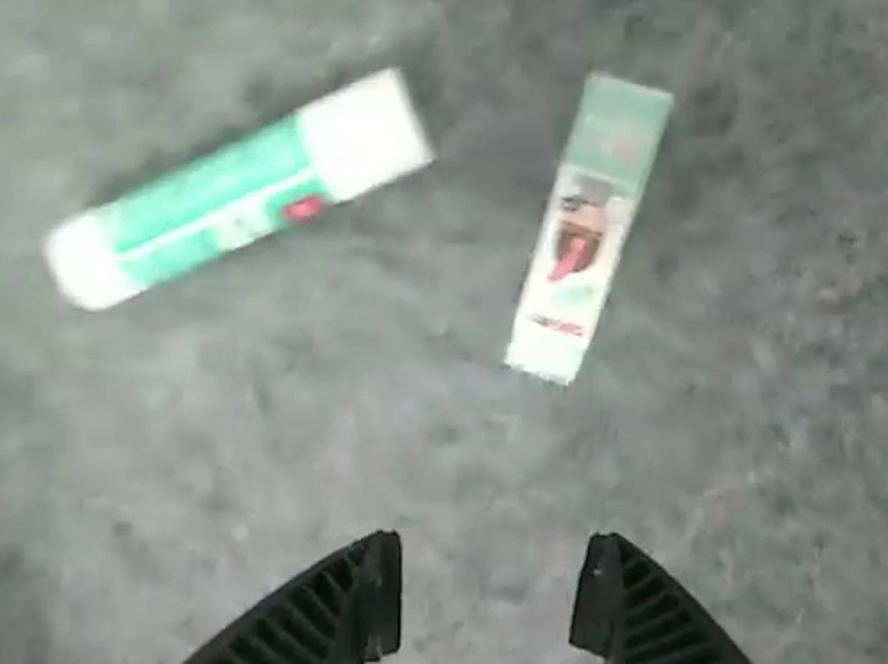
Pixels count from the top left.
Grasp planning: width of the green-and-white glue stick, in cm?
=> 2.0 cm, roughly.
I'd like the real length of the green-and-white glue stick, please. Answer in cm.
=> Best guess, 8.9 cm.
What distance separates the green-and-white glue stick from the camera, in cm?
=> Close to 16.7 cm.
